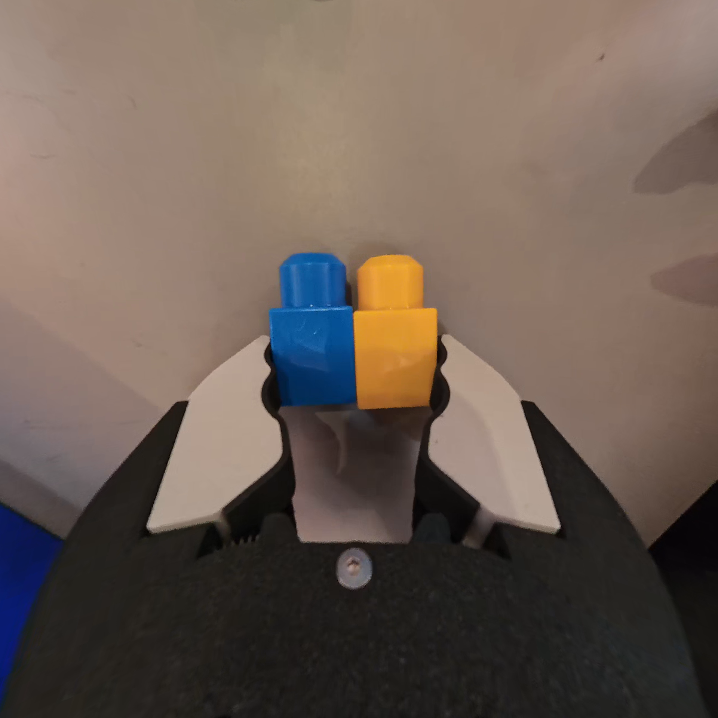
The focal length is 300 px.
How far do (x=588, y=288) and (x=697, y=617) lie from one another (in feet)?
0.561

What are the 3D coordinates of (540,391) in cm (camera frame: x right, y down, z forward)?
(9.1, 1.6, 15.1)

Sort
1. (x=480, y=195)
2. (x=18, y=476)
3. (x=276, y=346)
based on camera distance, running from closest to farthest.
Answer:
(x=276, y=346) < (x=480, y=195) < (x=18, y=476)

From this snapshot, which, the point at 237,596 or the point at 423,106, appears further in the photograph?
the point at 423,106

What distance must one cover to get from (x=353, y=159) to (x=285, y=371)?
0.315 ft

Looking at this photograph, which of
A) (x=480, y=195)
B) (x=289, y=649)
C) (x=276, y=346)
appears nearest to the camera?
(x=289, y=649)

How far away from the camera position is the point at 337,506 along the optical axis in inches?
6.32

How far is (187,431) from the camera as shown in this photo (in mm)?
79

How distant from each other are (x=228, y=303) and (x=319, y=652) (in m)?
0.132

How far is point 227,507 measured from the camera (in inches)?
2.43

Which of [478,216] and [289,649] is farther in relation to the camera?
[478,216]

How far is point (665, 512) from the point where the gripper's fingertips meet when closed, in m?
0.192

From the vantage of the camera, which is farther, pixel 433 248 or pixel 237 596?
pixel 433 248

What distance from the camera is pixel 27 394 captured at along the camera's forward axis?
0.147 metres

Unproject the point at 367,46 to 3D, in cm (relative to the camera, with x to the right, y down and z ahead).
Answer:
(0.3, -12.8, 12.3)

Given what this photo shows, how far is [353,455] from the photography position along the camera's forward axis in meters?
0.155

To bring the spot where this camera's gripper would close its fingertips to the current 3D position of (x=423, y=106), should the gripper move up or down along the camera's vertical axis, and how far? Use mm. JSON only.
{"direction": "up", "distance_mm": 97}

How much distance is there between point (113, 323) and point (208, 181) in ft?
0.260

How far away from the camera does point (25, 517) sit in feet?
0.519

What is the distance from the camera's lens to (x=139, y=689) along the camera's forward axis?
0.038 meters

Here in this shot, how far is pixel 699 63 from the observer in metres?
0.125

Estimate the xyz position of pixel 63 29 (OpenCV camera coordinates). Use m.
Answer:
(-0.118, -0.131, 0.120)

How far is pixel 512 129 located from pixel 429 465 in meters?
0.145

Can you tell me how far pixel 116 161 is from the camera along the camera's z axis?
0.423 feet

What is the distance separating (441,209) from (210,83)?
109 millimetres

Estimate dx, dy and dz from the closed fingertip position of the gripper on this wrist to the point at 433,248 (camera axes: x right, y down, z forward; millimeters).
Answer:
(35, -41, -6)

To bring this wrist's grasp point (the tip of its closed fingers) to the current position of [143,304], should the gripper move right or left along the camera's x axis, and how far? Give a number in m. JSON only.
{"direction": "left", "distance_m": 0.099}
